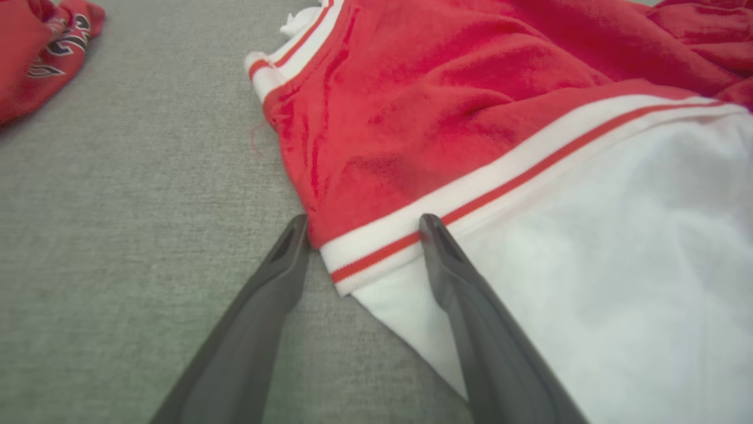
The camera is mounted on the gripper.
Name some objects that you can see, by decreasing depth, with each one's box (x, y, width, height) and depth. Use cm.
red cloth: [264, 0, 489, 247], 12.3 cm
red and white jersey: [245, 0, 508, 423], 9.8 cm

